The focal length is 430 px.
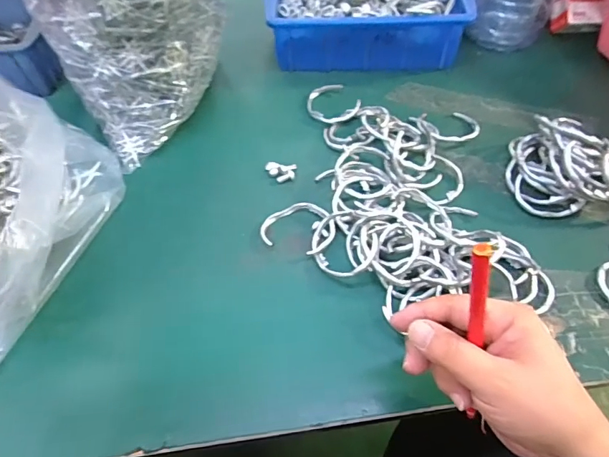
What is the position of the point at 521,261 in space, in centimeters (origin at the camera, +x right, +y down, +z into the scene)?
(18.6, 2.8, 37.1)

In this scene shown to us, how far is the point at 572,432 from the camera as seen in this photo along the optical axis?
0.224 m

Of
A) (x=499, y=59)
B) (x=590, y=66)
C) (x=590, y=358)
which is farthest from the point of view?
(x=499, y=59)

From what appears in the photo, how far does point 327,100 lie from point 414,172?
0.144 meters

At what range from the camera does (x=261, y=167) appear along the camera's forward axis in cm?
45.6

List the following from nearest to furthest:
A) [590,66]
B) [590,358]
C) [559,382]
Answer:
1. [559,382]
2. [590,358]
3. [590,66]

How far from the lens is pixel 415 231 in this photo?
0.357m

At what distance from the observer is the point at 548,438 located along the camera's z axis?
0.226 metres

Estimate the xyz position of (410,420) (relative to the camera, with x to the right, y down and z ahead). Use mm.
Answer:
(133, 241, 541)

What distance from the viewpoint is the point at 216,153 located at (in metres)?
0.472

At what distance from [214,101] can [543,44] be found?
17.23 inches

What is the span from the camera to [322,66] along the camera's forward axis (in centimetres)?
53.3

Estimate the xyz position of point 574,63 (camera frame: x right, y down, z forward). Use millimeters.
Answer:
(339, -207, 541)

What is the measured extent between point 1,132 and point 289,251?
0.932 feet

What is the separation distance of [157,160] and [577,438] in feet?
1.398

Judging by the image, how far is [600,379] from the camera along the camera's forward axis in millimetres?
328

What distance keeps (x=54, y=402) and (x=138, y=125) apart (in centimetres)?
27.2

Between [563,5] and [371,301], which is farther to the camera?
[563,5]

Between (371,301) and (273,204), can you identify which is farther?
(273,204)

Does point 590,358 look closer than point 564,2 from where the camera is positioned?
Yes

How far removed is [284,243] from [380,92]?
0.791 feet

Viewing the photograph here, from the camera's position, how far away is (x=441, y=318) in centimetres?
26.3

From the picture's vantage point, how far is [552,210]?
41.7 centimetres
